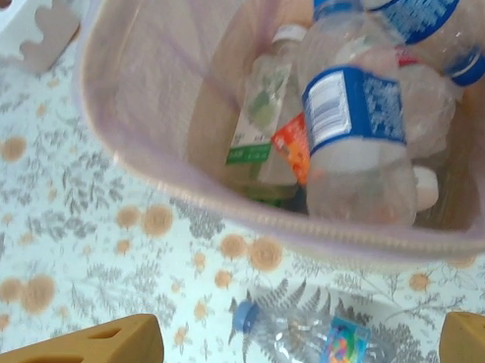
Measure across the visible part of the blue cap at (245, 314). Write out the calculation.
True span ≈ 3.2 cm
Edge pixels: (237, 331), (252, 302)
Span in the image = √((252 − 237)² + (331 − 302)²) = 33 px
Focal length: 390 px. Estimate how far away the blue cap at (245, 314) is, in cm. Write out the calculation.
Distance from the camera = focal length × true span / span in the image = 390 × 3.2 / 33 = 37.8 cm
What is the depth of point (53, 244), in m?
0.497
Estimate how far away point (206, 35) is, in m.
0.289
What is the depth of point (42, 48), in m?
0.564
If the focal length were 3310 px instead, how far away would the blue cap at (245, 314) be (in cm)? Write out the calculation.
Distance from the camera = focal length × true span / span in the image = 3310 × 3.2 / 33 = 321.0 cm
